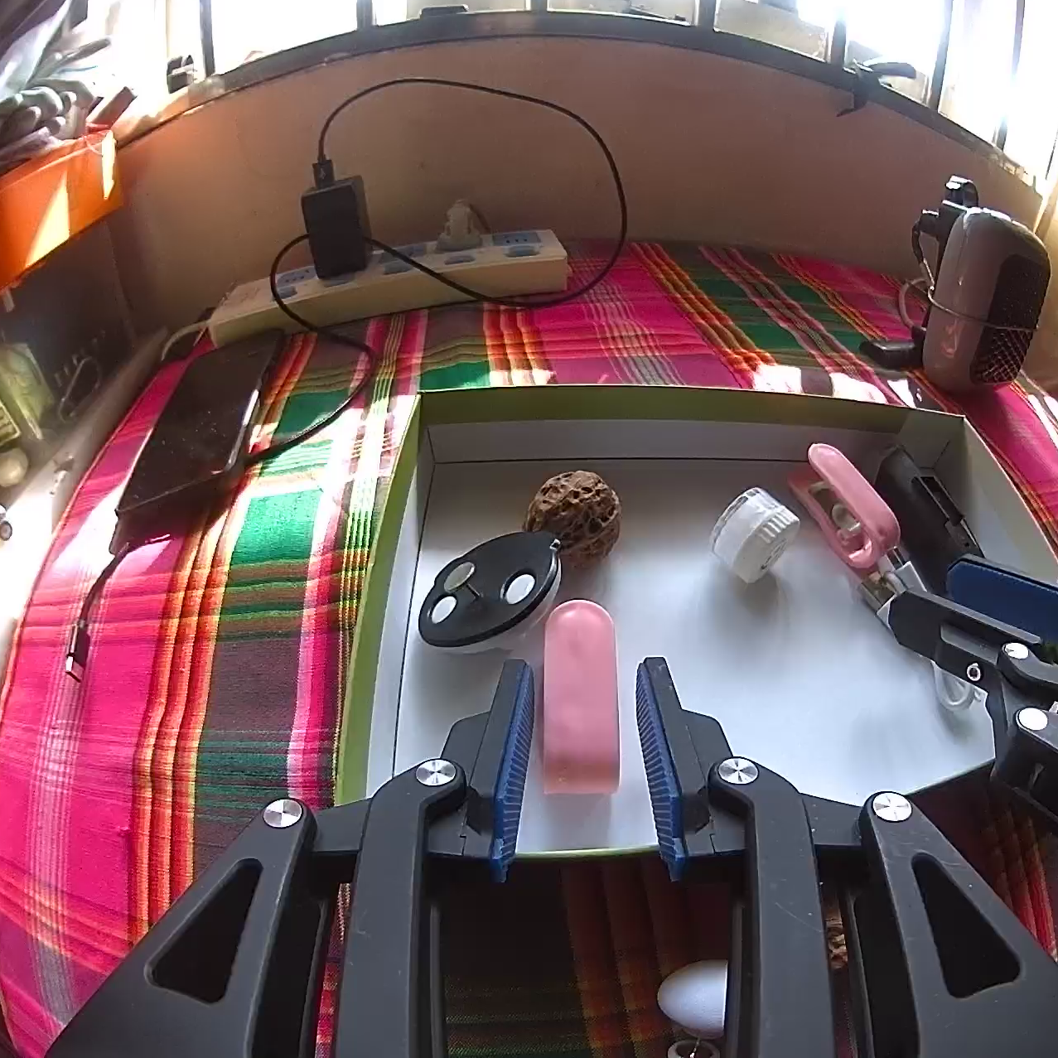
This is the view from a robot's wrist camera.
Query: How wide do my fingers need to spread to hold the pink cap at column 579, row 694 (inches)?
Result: 0.7 inches
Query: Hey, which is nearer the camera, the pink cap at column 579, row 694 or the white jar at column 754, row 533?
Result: the pink cap
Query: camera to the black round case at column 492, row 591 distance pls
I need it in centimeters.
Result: 13.5 centimeters
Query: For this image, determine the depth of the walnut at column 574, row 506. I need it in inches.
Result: 5.9 inches
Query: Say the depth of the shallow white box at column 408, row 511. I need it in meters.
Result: 0.156 meters
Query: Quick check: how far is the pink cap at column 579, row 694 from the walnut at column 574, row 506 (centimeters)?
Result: 5.7 centimeters
